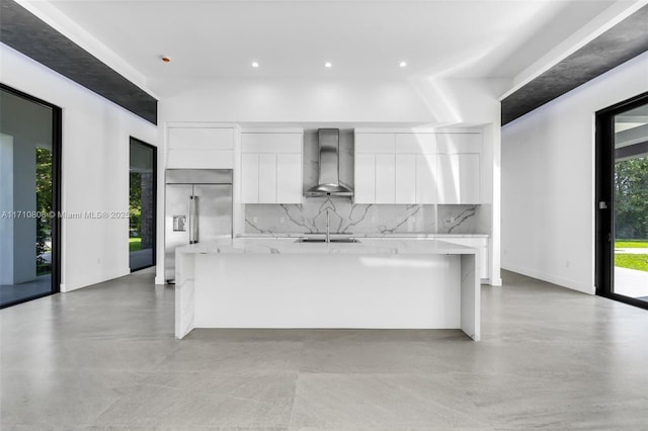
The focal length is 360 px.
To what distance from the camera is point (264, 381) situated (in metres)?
2.27

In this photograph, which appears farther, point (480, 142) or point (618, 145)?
point (480, 142)

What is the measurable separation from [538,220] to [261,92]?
16.9 feet

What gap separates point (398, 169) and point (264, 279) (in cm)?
341

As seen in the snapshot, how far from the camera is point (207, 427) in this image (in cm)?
178

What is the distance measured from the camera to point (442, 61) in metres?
4.90

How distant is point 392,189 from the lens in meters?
5.91

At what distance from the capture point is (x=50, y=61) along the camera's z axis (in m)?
4.27

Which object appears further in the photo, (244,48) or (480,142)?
(480,142)

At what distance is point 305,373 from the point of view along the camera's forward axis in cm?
239

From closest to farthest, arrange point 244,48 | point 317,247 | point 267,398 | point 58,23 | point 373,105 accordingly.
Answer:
point 267,398
point 317,247
point 58,23
point 244,48
point 373,105

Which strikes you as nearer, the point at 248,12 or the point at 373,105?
the point at 248,12

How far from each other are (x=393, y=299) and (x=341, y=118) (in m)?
3.21

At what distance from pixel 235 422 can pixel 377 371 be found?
101cm

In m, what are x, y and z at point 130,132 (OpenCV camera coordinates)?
(-3.61, -1.56, 6.64)

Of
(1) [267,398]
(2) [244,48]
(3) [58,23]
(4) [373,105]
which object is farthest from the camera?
(4) [373,105]

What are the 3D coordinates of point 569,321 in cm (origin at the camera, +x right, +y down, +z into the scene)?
(250, 108, 363)

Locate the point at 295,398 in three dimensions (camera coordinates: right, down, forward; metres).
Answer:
(-0.17, 1.06, 2.07)

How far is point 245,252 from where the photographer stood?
2.88 m

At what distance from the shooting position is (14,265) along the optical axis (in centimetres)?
462

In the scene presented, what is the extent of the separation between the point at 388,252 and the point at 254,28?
9.90ft

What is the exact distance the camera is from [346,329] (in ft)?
10.9

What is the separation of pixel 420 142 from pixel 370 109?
1052 millimetres
